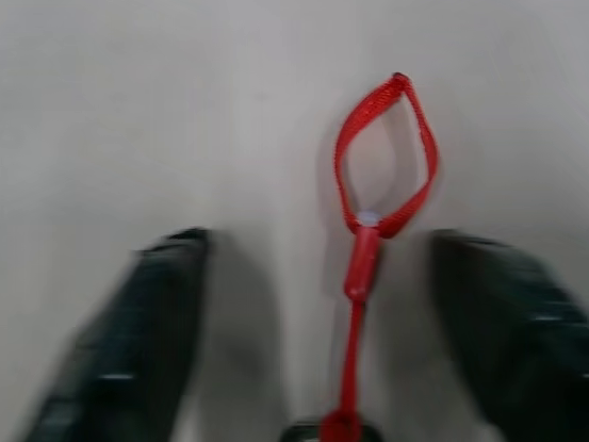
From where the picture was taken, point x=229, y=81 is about 126 millimeters away.
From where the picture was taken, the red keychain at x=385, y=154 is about 112 millimeters away.
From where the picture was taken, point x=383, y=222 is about 101 millimeters away.
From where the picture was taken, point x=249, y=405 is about 91 millimeters away.
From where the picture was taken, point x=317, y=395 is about 91 millimeters away.
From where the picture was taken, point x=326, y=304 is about 99 millimeters away.
